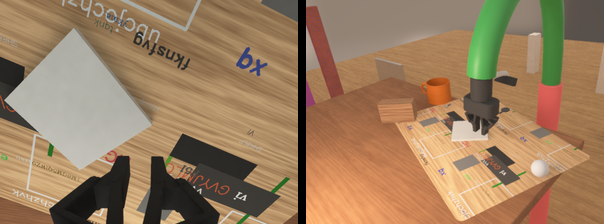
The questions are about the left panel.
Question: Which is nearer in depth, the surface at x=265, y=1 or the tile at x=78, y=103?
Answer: surface at x=265, y=1

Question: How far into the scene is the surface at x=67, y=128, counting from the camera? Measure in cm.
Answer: 16.8

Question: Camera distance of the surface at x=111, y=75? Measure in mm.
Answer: 142

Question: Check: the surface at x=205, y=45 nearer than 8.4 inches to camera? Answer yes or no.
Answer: Yes.

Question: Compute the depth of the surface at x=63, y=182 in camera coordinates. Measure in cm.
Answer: 21.0

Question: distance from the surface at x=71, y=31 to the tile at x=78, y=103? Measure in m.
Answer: 0.062

